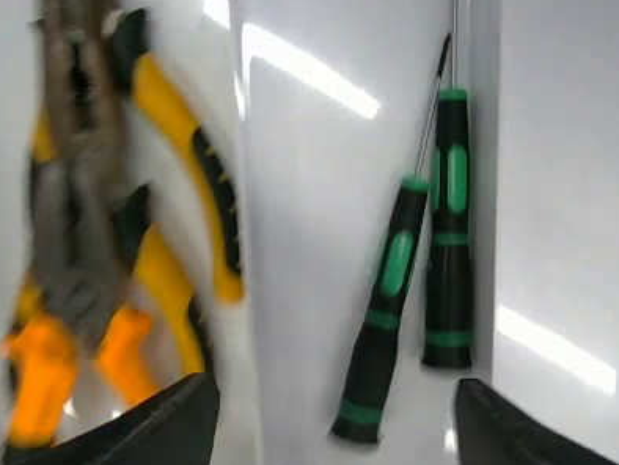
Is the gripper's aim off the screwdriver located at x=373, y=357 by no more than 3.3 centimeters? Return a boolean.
False
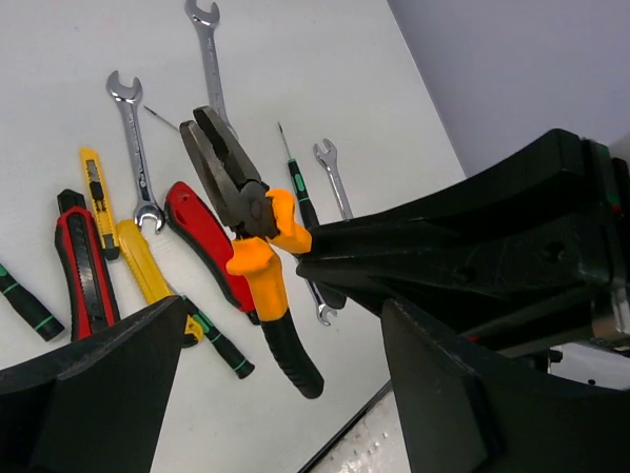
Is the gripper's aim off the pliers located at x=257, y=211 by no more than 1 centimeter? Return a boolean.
False
